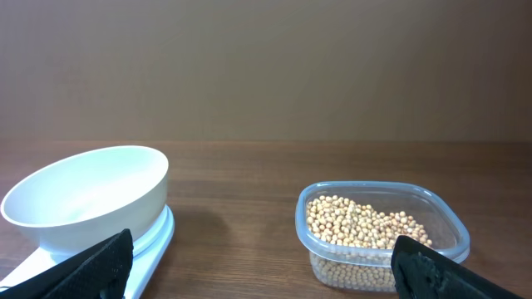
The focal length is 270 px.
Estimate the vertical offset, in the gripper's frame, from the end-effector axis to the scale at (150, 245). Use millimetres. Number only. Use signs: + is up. -162
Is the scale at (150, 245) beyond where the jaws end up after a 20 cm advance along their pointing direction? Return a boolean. False
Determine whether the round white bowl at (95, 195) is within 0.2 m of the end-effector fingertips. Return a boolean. False
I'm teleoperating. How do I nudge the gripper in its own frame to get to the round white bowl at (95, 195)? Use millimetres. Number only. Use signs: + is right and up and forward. -233, -140, 235
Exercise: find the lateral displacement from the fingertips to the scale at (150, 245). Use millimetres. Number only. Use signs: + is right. -132
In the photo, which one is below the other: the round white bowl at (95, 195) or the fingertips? The fingertips
